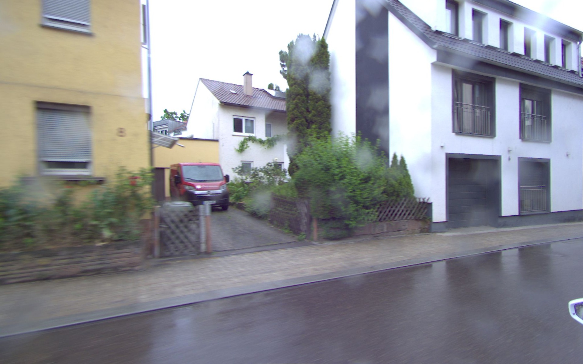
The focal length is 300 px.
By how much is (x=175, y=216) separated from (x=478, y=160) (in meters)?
11.1

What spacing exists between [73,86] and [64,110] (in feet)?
1.54

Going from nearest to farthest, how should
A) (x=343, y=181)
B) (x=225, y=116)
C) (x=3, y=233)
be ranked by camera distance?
(x=3, y=233) < (x=343, y=181) < (x=225, y=116)

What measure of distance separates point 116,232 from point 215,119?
16418mm

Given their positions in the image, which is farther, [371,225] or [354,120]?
[354,120]

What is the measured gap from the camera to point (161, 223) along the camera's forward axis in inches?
246

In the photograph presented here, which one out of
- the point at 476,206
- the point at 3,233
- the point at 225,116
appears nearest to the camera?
the point at 3,233

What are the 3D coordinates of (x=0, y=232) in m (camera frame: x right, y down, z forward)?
(-4.57, 0.73, 4.65)

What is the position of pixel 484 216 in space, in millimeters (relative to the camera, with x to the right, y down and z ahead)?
(7492, 1221, 11760)

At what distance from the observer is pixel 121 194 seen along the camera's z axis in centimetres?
560

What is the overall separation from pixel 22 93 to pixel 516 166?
49.7 feet

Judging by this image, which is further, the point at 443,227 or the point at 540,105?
the point at 540,105

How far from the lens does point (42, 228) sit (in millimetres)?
5029

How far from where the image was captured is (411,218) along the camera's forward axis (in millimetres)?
9528

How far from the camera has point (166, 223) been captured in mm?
6372

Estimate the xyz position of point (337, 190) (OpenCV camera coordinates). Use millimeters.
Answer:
(1172, 176, 7948)

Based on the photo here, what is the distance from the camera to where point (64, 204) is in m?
4.98

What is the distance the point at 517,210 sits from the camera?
11.9 m

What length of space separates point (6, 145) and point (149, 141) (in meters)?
2.22

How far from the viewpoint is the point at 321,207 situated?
7.77 m

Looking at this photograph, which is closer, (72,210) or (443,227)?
(72,210)

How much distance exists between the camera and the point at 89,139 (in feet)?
18.3

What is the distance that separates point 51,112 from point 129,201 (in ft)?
6.72
